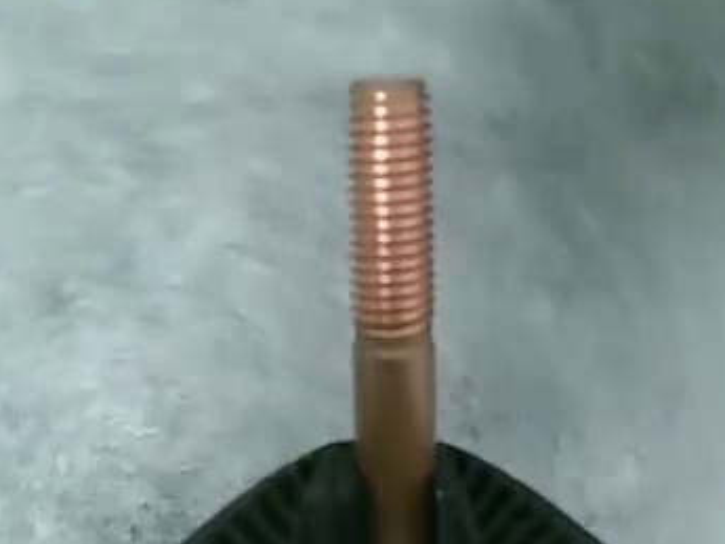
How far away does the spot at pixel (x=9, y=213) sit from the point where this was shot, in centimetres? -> Maybe 20.1 cm.
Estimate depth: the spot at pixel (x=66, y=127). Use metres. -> It's 0.197 m away.
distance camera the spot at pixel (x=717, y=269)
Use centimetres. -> The depth is 20.8 cm.
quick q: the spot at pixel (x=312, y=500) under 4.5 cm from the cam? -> no
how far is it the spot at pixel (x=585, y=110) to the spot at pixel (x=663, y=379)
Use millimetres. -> About 65 mm.
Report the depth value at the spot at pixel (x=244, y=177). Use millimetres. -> Estimated at 200 mm.
